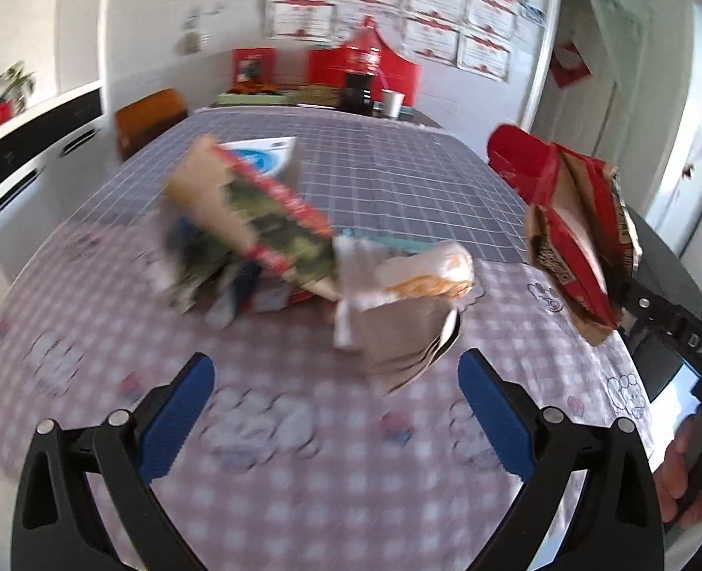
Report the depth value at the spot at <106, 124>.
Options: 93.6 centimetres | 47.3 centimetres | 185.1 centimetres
93.6 centimetres

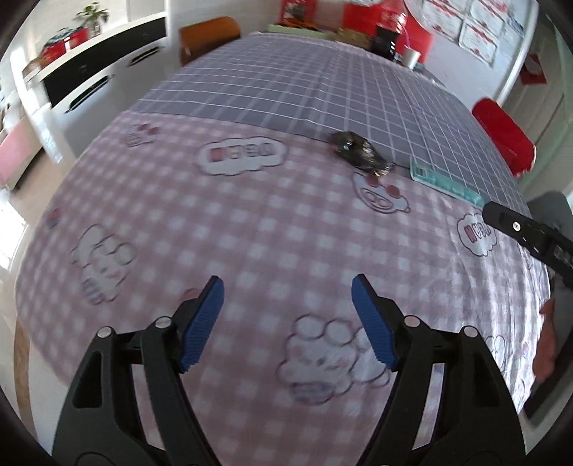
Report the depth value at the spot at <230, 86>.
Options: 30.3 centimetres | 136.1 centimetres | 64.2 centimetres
30.3 centimetres

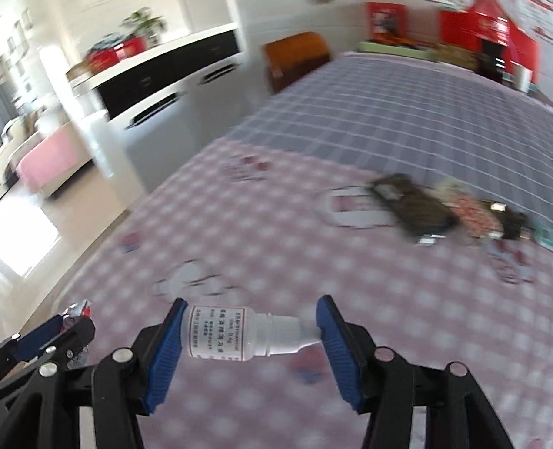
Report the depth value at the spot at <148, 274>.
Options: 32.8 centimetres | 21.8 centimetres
21.8 centimetres

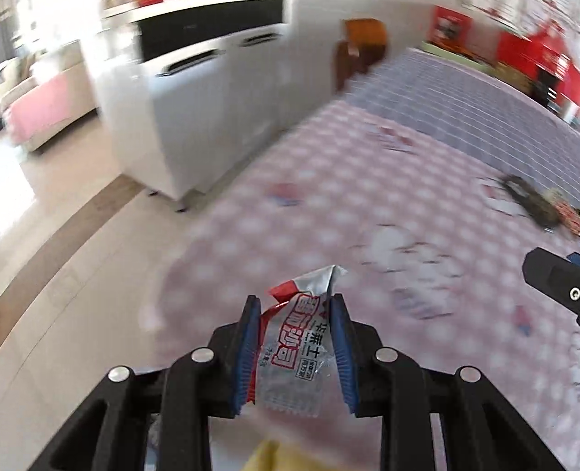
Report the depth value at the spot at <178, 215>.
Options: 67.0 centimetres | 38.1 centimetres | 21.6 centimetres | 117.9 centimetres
117.9 centimetres

